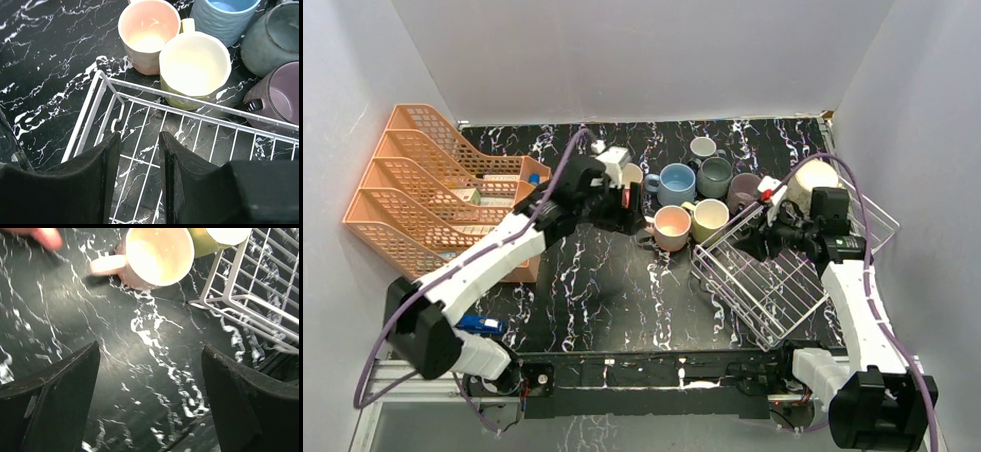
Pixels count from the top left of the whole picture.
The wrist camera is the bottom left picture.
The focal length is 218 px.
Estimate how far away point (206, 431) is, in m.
0.40
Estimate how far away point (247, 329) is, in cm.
42.0
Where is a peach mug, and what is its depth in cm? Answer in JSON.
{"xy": [156, 250], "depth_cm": 29.8}
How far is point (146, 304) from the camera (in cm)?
34.5
